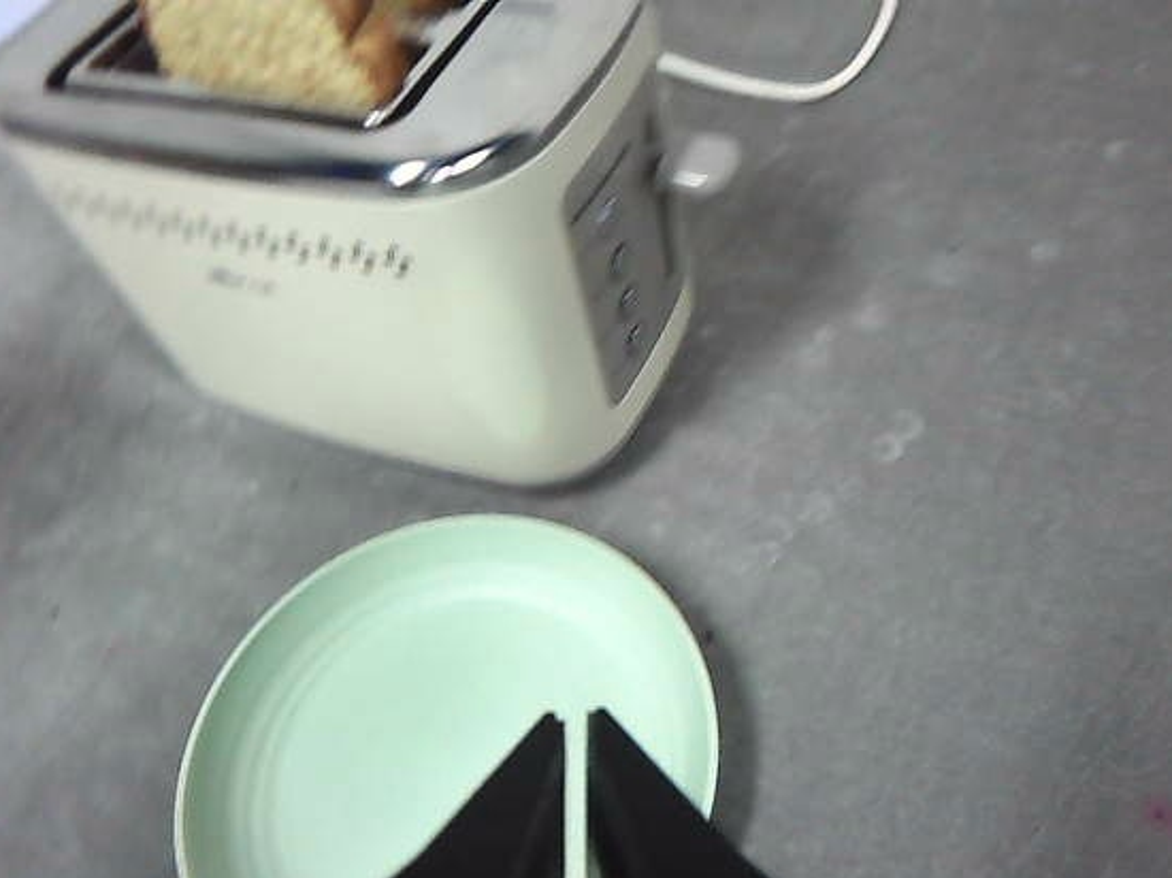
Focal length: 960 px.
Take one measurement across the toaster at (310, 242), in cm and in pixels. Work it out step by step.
Physical span ≈ 25.2 cm
Opposite edges: (84, 242), (682, 242)
Span in pixels = 682 - 84 = 598 px
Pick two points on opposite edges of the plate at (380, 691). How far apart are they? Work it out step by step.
Physical span ≈ 19.9 cm
Opposite edges: (175, 820), (680, 619)
Span in pixels = √((680 - 175)² + (820 - 619)²) = 544 px
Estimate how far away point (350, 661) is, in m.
0.399
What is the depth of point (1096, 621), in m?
0.358
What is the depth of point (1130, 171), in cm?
48.8
